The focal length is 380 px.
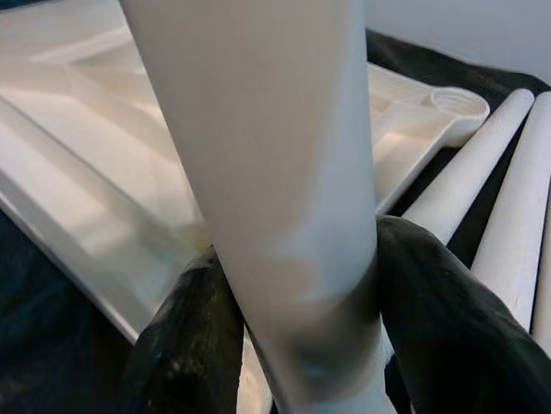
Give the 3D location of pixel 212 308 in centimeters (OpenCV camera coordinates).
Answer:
(-1.1, 1.8, 6.7)

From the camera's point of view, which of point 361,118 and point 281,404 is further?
point 281,404

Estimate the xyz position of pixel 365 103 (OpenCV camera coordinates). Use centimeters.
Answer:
(1.5, -1.7, 6.2)

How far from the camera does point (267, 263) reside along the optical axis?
0.065 m

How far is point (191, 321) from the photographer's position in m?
0.064

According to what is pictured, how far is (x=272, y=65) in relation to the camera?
54mm

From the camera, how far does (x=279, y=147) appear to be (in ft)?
0.189

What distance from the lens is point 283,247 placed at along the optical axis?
0.063 m

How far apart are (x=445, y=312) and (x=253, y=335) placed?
4.0cm

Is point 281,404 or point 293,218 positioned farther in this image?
point 281,404

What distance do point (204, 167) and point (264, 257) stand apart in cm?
1.8

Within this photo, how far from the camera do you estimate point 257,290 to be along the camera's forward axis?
6.9 centimetres

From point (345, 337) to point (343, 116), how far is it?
4.6 centimetres

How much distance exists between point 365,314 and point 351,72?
48mm

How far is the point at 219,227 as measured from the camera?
66 mm

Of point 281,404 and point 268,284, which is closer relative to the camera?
point 268,284

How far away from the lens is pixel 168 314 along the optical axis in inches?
2.58

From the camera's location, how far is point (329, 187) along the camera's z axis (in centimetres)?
6.1

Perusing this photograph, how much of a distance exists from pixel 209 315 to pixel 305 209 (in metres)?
0.025

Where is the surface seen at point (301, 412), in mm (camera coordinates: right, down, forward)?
(6, 49, 90)
